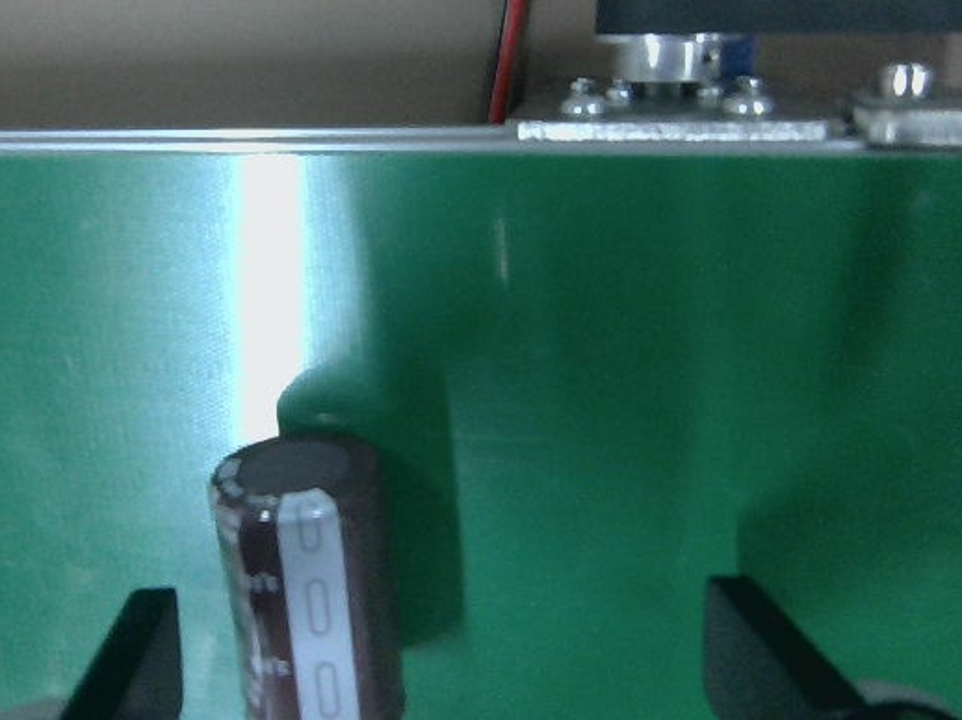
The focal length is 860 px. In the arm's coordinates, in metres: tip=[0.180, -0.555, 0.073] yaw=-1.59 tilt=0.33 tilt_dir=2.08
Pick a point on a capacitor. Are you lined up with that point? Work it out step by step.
Capacitor: at (296, 500)
Going straight down, the gripper lands at: (445, 576)
Gap right in the image: about -0.021 m
Gap up in the image: about 0.027 m
Image right, in the arm's axes = (cos(yaw), sin(yaw)) = (cos(-1.59), sin(-1.59)) = (-0.019, -1.000)
Image up, in the arm's axes = (-sin(yaw), cos(yaw)) = (1.000, -0.019)
Move = gap right * image right + gap up * image up = -0.021 * (-0.019, -1.000) + 0.027 * (1.000, -0.019) = (0.027, 0.020) m
New position = tip + move = (0.180, -0.555) + (0.027, 0.020) = (0.207, -0.535) m
Distance to move = sqrt(0.027^2 + 0.020^2) = 0.034 m
Lined up (within 0.02 m)? 0.034 >= 0.02, so no
